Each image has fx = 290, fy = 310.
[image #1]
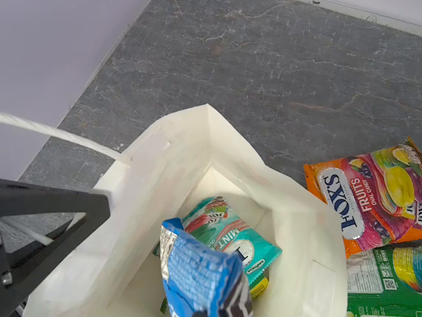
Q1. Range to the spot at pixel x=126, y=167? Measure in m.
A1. 0.200 meters

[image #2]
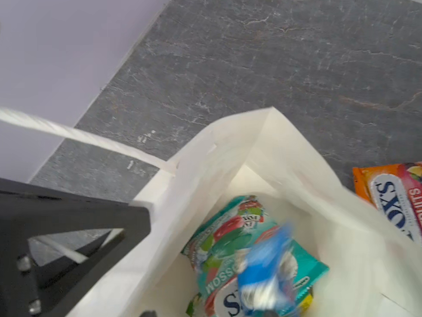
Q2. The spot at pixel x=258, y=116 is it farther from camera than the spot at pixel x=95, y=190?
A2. No

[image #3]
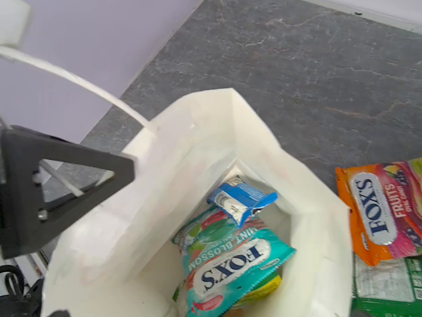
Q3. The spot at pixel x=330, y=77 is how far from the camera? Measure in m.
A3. 0.520 meters

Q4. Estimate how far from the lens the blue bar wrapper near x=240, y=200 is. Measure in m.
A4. 0.370 meters

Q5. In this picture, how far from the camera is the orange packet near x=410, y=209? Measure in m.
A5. 0.364 meters

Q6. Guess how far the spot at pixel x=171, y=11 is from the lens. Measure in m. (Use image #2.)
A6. 0.616 meters

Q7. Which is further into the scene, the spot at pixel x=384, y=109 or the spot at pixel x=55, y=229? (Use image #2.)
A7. The spot at pixel x=384, y=109

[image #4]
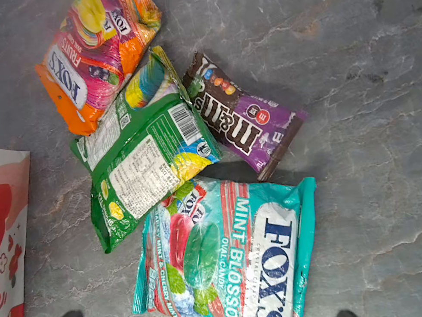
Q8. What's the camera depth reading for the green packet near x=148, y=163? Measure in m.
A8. 0.248 meters

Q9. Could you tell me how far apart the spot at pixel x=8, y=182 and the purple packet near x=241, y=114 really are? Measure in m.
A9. 0.269 meters

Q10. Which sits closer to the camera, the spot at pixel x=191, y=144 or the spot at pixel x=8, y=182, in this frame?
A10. The spot at pixel x=191, y=144

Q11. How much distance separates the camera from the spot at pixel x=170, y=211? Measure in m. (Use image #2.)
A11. 0.177 meters

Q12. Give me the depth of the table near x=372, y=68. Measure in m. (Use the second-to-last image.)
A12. 0.503 meters

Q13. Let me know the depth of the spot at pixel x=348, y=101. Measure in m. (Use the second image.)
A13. 0.445 meters

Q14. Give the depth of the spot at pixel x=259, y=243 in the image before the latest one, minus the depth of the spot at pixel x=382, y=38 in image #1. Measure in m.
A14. -0.157 meters

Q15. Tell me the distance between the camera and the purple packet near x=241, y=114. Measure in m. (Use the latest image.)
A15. 0.240 meters

